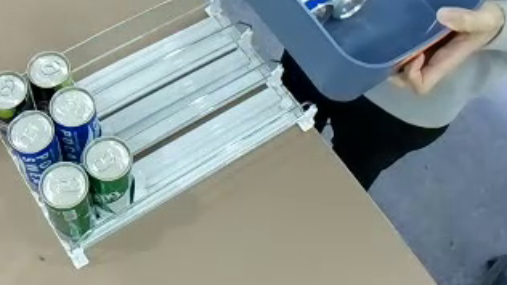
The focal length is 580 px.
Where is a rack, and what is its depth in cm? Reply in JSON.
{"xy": [180, 84], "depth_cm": 80.6}
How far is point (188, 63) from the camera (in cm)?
82.1
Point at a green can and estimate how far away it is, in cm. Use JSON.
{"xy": [105, 157], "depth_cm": 60.5}
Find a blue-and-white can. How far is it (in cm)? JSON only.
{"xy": [73, 108], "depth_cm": 62.5}
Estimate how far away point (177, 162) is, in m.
0.758
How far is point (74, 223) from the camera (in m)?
0.632
